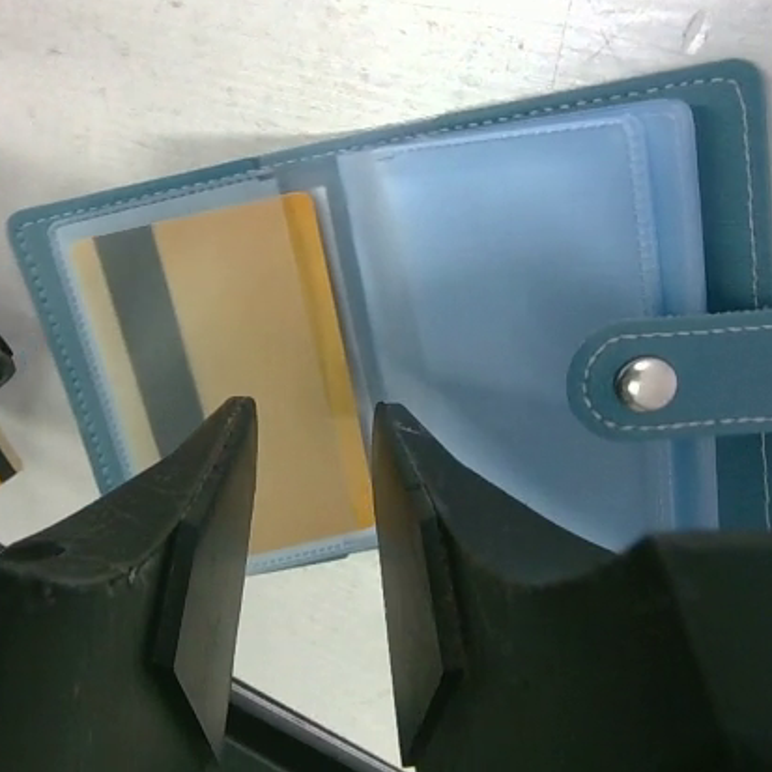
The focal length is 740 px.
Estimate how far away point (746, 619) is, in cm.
3.1
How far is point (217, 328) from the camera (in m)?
0.161
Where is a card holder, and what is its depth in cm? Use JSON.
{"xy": [514, 251], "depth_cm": 13.9}
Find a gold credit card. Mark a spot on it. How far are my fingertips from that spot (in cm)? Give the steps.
Where the fingertips would meet: pixel (312, 415), depth ≈ 14.9 cm
Gold credit card: pixel (208, 307), depth ≈ 15.9 cm
Forward = object depth - fingertip depth = 15.9 - 14.9 = 1.0 cm
Right of the fingertips ≈ -2.3 cm
Down from the fingertips ≈ -2.2 cm
Distance = √(forward² + right² + down²) = √(1.0² + (-2.3)² + (-2.2)²) = 3.3 cm
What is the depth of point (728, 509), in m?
0.135
